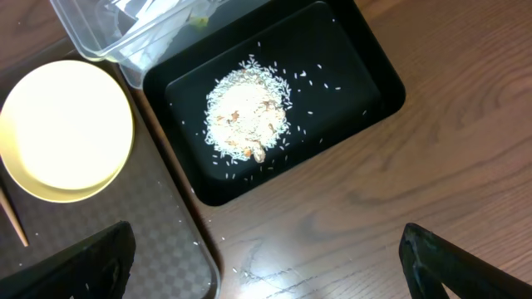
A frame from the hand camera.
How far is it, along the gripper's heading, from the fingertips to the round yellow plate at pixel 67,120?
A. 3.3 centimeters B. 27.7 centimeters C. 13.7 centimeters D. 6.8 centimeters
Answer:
B
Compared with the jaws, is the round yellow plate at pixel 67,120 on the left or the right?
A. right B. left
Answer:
B
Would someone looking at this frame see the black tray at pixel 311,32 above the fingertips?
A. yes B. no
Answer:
A
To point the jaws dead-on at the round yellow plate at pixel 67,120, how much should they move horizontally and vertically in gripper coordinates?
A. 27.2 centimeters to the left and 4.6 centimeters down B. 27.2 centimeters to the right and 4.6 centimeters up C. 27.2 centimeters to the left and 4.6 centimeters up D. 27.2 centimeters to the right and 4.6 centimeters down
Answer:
A
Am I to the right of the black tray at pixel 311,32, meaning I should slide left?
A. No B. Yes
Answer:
A
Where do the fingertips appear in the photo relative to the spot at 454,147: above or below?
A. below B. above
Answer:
A
